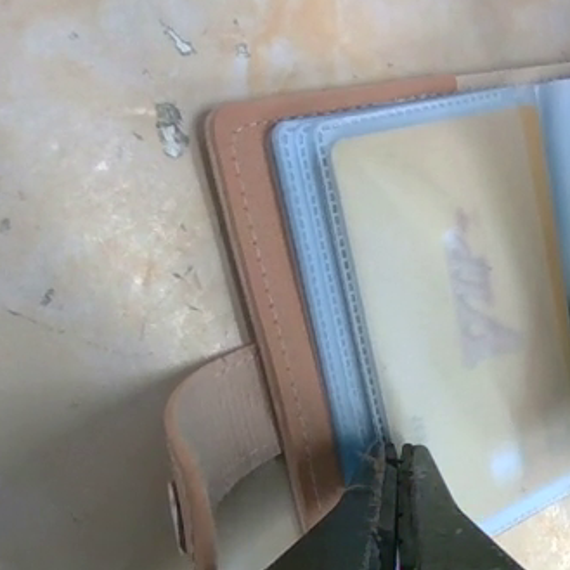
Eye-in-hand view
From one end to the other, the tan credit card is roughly 9 cm.
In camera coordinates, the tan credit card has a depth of 15 cm.
